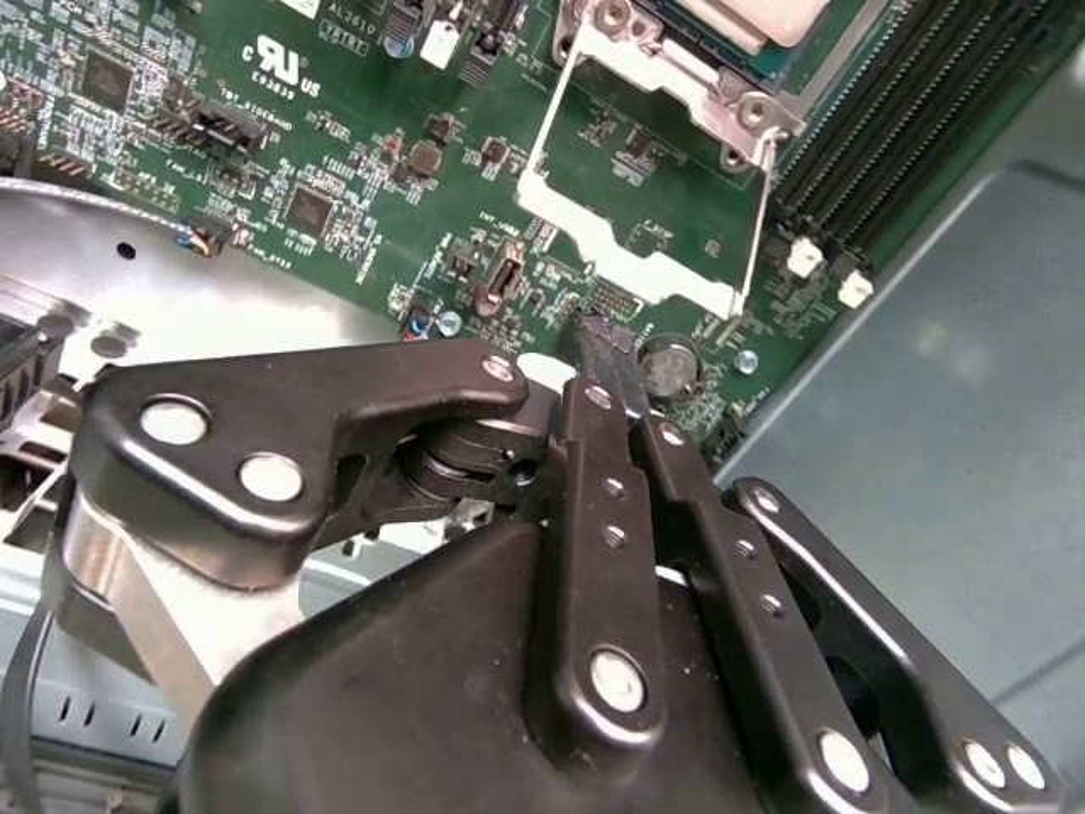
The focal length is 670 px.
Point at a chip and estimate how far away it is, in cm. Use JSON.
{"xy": [107, 80], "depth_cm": 17.5}
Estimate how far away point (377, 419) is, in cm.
9.1
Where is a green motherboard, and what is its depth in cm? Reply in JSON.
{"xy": [348, 161], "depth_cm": 18.9}
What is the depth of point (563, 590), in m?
0.072
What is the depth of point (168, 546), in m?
0.068
